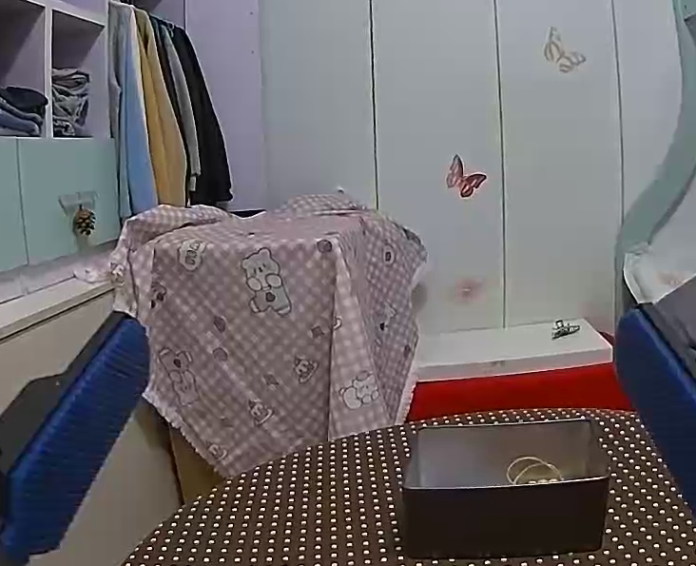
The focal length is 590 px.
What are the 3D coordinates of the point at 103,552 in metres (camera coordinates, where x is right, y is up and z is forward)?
(-0.461, -0.539, 0.980)

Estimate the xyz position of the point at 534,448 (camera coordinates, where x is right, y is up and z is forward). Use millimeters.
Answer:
(145, -139, 448)

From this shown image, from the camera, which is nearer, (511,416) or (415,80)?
(511,416)

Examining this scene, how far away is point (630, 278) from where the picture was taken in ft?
5.39

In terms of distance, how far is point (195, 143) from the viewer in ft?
4.97

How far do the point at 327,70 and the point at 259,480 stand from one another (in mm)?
1450

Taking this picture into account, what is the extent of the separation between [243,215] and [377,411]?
833 mm

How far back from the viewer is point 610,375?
1469 millimetres

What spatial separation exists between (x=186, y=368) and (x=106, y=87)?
0.67 m

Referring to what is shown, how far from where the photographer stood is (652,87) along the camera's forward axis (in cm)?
159.0

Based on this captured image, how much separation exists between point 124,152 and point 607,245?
4.646 feet

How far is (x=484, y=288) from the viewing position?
1809 mm

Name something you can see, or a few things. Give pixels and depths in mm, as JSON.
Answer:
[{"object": "dark rectangular box", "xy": [504, 498], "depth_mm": 367}]

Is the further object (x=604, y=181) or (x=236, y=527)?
(x=604, y=181)

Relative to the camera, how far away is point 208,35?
5.387 ft

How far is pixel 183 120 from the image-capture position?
1473mm

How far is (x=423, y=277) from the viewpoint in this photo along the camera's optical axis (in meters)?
1.82

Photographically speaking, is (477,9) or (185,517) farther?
(477,9)
